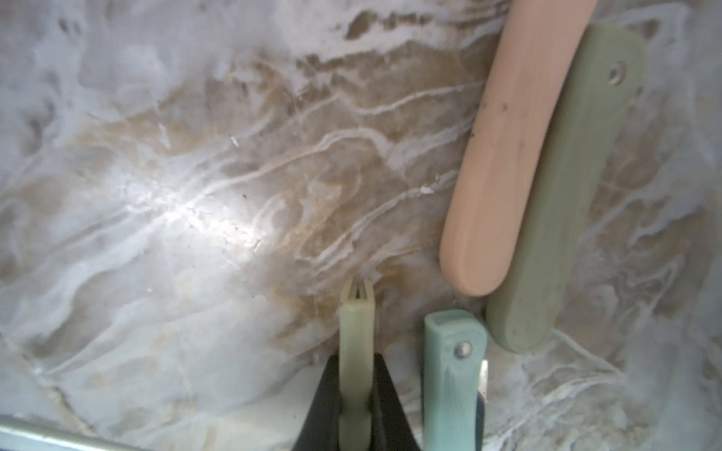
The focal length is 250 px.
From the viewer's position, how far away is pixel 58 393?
3.44 inches

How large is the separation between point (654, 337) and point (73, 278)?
221 millimetres

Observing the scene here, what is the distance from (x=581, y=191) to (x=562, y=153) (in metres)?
0.01

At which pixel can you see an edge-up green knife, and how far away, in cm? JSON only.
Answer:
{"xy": [353, 332], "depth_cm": 7.2}

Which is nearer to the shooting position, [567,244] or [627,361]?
[567,244]

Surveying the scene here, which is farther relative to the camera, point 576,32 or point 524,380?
point 524,380

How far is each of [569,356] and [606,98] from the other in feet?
0.31

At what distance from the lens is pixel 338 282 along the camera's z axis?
0.289 feet

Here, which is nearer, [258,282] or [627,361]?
[258,282]

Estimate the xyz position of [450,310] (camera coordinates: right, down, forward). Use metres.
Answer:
(0.036, 0.030, 0.096)

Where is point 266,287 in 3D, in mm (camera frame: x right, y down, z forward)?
(-30, 20, 86)

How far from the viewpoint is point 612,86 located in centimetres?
7.7

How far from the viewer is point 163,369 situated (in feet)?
0.29

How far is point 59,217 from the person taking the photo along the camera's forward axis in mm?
74

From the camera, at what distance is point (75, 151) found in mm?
71

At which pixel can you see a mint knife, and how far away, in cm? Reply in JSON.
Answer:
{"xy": [448, 371], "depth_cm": 9.1}

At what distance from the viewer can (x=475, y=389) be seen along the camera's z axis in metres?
0.10

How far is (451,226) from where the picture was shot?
0.08 meters

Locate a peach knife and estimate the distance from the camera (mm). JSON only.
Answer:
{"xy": [504, 155], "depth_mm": 74}

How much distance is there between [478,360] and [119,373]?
127 millimetres
